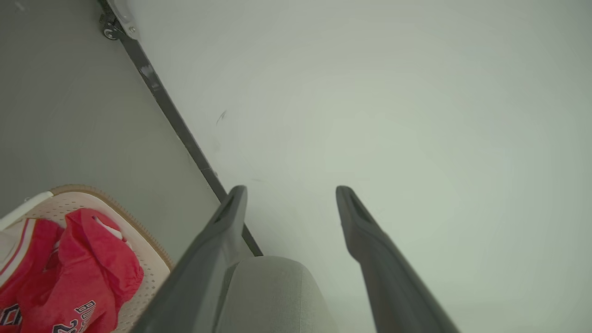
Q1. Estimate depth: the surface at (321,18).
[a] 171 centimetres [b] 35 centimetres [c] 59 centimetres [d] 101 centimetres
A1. [c] 59 centimetres

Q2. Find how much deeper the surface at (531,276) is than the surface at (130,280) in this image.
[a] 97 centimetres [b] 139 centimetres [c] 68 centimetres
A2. [c] 68 centimetres

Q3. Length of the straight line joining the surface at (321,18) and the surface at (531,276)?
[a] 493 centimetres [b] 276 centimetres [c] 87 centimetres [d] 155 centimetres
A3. [d] 155 centimetres

